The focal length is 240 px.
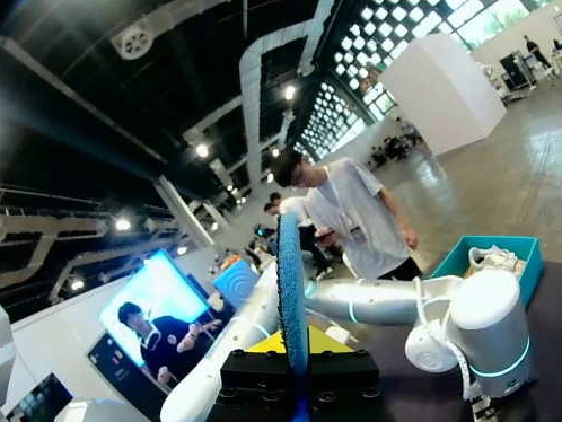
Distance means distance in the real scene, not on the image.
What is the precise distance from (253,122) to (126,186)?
3729 mm

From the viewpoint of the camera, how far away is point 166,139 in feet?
16.195

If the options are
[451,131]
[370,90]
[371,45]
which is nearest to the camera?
[451,131]

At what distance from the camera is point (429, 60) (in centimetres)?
362.6

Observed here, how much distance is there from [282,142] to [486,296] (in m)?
7.758

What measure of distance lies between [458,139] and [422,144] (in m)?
1.994

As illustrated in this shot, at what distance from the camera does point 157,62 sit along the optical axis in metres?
3.113

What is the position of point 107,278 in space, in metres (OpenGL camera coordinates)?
(-4.735, -1.605, -4.975)

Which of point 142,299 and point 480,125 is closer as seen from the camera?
point 142,299

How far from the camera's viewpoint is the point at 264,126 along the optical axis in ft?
23.678

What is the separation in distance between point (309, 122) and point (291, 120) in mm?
590

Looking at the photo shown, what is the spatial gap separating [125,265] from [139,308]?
5002mm

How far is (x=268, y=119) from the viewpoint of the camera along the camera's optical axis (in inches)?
278.02

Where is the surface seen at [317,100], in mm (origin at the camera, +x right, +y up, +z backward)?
(1117, 3633, -7136)

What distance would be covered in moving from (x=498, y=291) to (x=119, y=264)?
7292mm

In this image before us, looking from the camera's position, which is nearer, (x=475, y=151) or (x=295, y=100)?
(x=475, y=151)

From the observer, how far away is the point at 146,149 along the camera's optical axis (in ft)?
15.325

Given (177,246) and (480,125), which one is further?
(177,246)

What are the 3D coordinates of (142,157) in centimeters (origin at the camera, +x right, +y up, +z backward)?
(-320.6, 132.2, -476.1)

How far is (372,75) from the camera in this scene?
5626 millimetres

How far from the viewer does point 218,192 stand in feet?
23.950

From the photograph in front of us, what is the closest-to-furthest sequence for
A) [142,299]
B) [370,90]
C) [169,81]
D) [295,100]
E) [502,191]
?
[142,299] < [502,191] < [169,81] < [370,90] < [295,100]

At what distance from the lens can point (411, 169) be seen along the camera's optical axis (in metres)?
5.464
